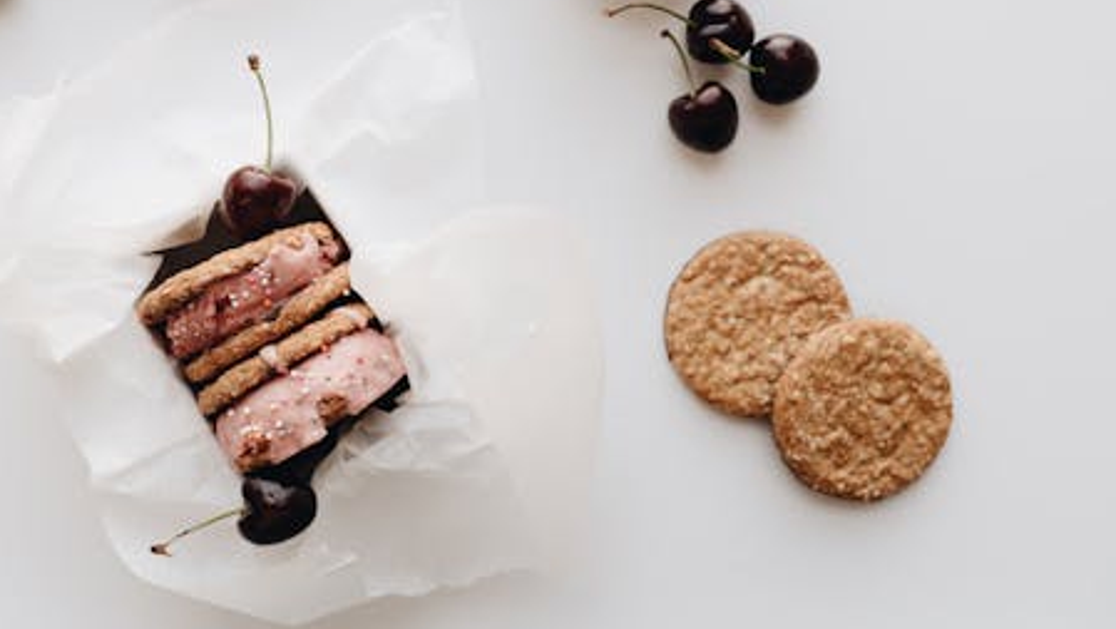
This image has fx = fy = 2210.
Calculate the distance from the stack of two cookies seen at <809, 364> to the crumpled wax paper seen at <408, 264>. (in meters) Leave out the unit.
0.151
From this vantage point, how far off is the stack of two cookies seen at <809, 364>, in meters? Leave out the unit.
0.777
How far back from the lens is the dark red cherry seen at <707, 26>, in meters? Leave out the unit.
0.772
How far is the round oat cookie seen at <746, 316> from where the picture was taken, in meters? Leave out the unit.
0.787
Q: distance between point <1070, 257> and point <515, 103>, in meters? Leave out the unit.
0.209
